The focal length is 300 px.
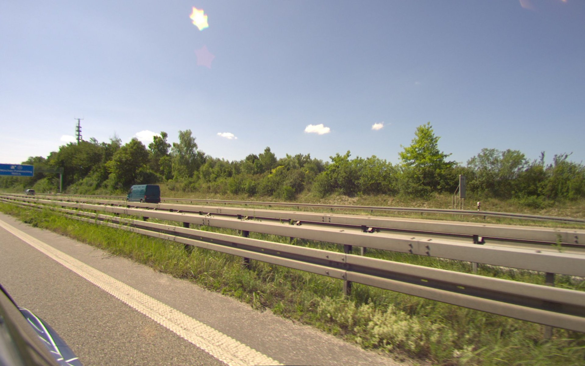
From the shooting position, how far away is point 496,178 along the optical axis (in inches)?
1047

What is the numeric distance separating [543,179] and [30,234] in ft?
104

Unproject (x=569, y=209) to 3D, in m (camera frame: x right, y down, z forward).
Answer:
(20.47, 1.96, 22.14)

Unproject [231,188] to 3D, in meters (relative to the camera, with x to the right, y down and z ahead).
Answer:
(-9.16, 1.06, 49.07)

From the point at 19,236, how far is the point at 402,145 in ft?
104

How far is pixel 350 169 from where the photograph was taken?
117 ft

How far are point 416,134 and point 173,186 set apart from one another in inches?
1892

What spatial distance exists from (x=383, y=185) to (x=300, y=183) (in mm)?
12071

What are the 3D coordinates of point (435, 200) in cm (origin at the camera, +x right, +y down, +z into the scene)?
(1393, 167, 2876)

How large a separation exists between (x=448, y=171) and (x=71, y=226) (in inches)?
1157

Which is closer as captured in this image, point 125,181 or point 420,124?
point 420,124

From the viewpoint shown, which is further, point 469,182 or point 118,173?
point 118,173

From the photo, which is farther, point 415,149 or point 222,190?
point 222,190

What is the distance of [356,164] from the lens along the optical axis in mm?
36442

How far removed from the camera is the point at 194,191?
187 ft

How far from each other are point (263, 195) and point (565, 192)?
3245 cm

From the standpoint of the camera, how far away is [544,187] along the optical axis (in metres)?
23.9

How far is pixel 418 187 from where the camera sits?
30.2 meters

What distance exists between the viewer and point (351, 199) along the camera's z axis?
3455cm

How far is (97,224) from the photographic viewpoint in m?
10.0

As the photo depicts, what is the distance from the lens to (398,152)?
109ft

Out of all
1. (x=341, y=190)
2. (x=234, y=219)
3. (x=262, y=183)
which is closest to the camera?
(x=234, y=219)

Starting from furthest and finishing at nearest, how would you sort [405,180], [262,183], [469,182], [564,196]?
[262,183]
[405,180]
[469,182]
[564,196]
